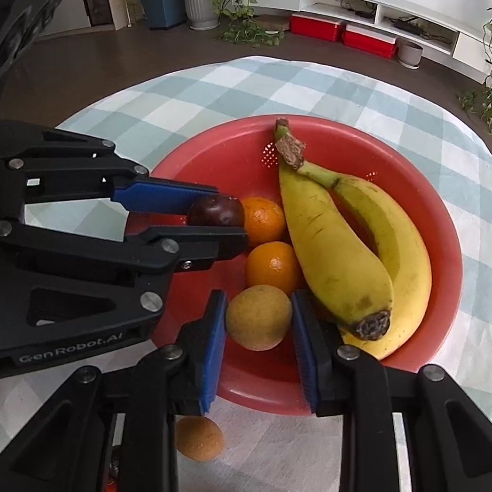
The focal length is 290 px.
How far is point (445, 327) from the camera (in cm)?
11.5
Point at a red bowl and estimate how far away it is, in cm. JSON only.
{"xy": [234, 157], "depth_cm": 20.7}
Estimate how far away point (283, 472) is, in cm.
12.0
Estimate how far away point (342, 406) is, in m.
0.067
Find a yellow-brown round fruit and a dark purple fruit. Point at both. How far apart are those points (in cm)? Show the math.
Yellow-brown round fruit: pixel (257, 318), depth ≈ 10.7 cm
Dark purple fruit: pixel (215, 210), depth ≈ 13.8 cm
Difference across the image ≈ 4.8 cm
Depth difference = 13.8 - 10.7 = 3.1 cm
Distance = sqrt(difference across the image^2 + depth difference^2) = sqrt(4.8^2 + 3.1^2) = 5.7 cm
